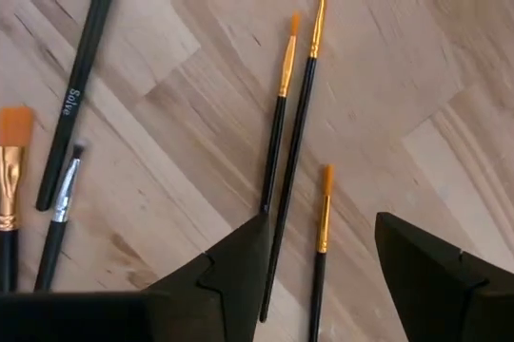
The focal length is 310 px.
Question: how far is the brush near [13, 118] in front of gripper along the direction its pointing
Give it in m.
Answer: Around 0.041 m forward.

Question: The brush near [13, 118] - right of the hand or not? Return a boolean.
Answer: False

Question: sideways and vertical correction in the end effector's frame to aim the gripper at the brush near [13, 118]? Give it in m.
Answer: Shift 0.139 m left and 0.030 m up.

